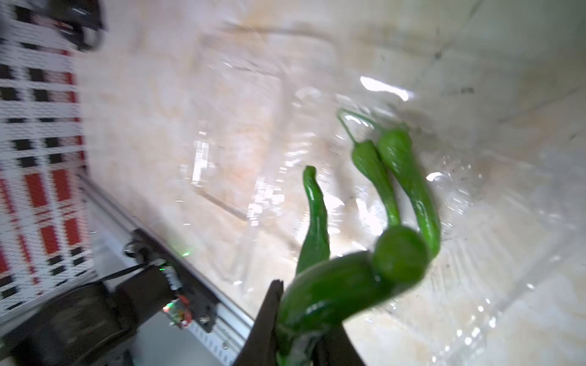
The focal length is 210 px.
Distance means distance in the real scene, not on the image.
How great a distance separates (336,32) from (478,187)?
0.437ft

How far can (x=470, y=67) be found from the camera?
0.381 feet

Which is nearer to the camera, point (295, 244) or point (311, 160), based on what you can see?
point (311, 160)

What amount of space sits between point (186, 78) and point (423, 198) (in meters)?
0.25

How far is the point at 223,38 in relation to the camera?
0.19m

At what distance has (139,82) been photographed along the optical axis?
0.870 ft

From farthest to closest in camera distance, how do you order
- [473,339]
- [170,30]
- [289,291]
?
[170,30] > [473,339] > [289,291]

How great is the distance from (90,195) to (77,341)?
31.9cm

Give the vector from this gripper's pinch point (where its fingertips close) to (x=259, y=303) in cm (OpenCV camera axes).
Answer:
(-4.2, 9.0, 15.6)

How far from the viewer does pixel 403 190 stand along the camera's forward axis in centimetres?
14.6

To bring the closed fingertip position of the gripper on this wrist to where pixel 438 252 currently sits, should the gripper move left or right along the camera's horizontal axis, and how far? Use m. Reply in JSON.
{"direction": "right", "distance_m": 0.094}

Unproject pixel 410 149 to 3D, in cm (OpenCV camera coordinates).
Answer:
(7.2, -1.8, 12.6)

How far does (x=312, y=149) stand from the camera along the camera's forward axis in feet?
0.57

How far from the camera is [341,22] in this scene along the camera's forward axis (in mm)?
142

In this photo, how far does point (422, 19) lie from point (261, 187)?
169mm

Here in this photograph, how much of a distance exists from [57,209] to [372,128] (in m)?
0.63

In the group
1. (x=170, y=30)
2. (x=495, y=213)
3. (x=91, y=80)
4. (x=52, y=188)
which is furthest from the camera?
(x=52, y=188)

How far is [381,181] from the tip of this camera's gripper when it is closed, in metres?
0.09

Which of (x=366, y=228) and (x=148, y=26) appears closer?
(x=366, y=228)

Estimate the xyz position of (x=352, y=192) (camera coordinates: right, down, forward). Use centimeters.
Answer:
(4.8, 0.9, 16.4)

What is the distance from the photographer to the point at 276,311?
0.238 ft

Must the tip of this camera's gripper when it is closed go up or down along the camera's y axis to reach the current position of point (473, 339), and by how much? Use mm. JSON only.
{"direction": "down", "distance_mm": 56}

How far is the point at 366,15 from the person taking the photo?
0.13m

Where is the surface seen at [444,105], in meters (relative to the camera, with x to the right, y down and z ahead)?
(0.092, -0.043, 0.126)

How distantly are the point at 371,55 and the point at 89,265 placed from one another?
757mm

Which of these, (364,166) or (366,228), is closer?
(364,166)

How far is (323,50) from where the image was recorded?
0.15 metres
